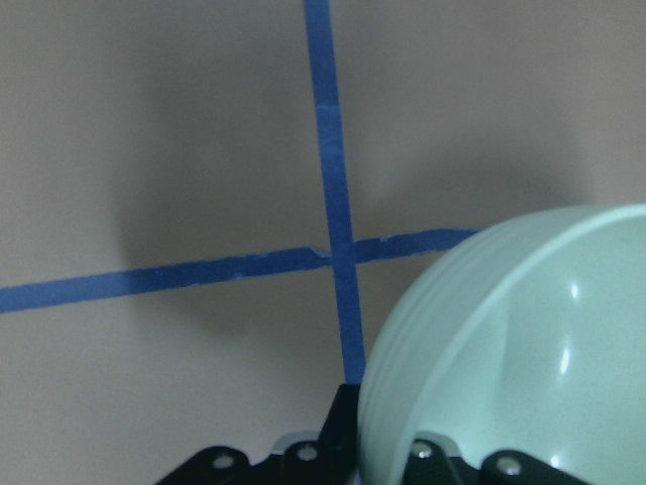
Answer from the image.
Compared with the spot at pixel 632,82, is the spot at pixel 468,357 farther from the camera? Answer: No
What is the distance between the camera and the spot at pixel 405,241 in cm? Roughly is fine. Just the number. Answer: 20
From this vantage point, how far off is the spot at pixel 200,212 in cm? Roughly is fine. Just the number. Answer: 18
